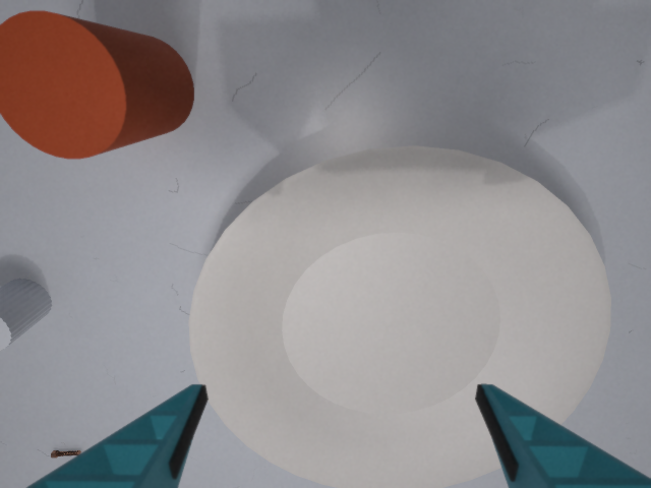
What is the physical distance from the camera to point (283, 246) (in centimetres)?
19.0

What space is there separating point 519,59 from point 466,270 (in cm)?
10.0

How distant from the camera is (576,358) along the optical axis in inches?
7.95

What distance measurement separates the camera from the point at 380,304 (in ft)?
0.688

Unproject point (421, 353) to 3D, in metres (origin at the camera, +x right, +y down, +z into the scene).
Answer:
(0.055, 0.063, 0.222)

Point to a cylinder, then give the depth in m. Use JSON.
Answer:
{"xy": [87, 84], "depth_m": 0.116}

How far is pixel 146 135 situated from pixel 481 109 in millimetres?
142

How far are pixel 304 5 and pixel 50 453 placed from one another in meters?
0.322

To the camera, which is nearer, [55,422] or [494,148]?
[494,148]

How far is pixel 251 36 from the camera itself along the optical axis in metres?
0.165

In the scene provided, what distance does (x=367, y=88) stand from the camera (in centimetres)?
17.2

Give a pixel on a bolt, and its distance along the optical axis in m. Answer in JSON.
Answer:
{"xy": [64, 453], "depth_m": 0.262}

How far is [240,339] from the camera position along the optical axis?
8.28 inches

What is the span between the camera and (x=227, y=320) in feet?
0.663

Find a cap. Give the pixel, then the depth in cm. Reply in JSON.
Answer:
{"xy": [20, 308], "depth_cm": 19.9}

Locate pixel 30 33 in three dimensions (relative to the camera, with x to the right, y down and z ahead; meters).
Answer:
(-0.085, -0.060, 0.111)

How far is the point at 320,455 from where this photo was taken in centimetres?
23.8

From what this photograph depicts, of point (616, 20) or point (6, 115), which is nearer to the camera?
point (6, 115)

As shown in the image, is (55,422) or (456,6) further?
(55,422)

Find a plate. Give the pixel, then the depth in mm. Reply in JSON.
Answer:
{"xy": [396, 315], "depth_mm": 212}

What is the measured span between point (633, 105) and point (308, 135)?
145mm
